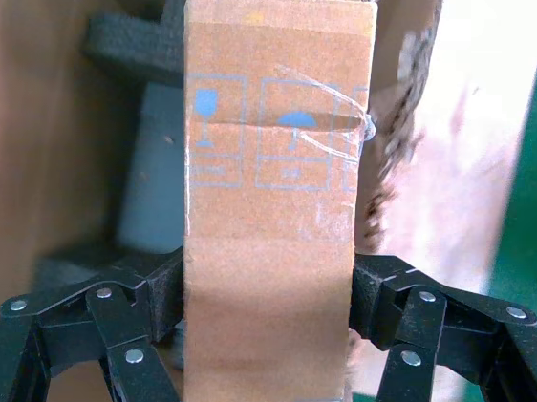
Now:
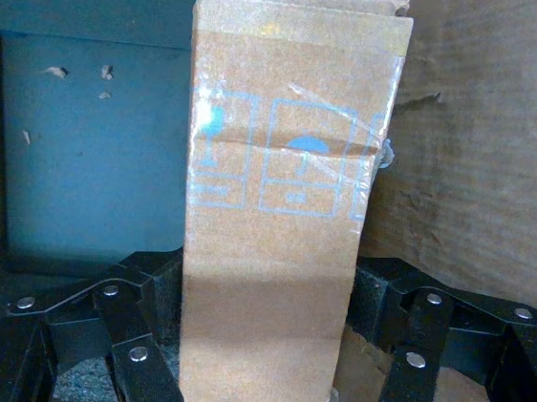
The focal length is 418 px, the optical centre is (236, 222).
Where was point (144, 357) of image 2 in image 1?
on the gripper
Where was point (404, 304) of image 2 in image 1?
on the gripper
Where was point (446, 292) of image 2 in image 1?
on the gripper
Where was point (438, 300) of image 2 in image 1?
on the gripper
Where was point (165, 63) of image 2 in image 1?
hidden
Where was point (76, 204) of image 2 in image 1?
[162, 219]
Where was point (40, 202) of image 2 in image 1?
[141, 214]
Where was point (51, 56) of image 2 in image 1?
[169, 133]
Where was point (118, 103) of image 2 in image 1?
hidden
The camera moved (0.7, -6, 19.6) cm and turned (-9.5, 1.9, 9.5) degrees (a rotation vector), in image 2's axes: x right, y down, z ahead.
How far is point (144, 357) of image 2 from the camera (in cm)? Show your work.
Match in image 1: it moves with the camera, so can't triangulate
Depth ≈ 8.5 cm
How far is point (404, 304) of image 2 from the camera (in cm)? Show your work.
Match in image 1: it moves with the camera, so can't triangulate
Depth ≈ 11.6 cm
